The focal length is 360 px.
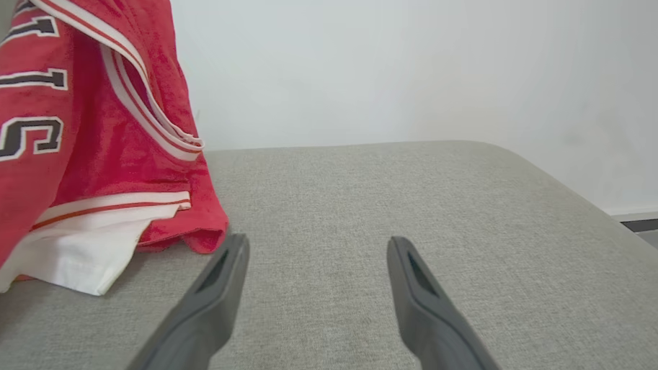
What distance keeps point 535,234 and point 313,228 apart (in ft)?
0.611

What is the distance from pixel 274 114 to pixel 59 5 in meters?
0.421

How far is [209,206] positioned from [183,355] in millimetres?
227

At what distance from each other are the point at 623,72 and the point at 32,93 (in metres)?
0.881

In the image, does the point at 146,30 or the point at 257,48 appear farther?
the point at 257,48

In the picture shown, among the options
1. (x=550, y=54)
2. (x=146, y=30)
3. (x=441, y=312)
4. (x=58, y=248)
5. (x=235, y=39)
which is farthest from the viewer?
(x=550, y=54)

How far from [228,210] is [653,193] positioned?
100.4cm

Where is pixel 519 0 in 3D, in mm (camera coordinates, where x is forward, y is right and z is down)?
(599, 310, -299)

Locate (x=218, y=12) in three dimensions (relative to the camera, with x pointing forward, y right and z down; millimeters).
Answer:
(551, -165, -258)

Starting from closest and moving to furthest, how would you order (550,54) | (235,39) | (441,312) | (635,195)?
(441,312) → (235,39) → (550,54) → (635,195)

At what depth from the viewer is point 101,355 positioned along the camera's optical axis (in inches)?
6.95

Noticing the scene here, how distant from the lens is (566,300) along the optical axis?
0.748ft

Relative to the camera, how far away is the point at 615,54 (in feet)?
2.160

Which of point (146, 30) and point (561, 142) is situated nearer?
point (146, 30)

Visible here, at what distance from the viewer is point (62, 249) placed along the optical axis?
0.222 m

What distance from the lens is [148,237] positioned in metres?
0.232

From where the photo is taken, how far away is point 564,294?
233 millimetres

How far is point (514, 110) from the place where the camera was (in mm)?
684

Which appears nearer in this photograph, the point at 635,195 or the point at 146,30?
the point at 146,30

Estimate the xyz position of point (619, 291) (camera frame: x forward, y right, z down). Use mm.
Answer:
(238, 205, 75)

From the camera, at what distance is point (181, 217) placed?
0.845 feet

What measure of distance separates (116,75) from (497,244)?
308 millimetres

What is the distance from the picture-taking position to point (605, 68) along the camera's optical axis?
0.668 metres
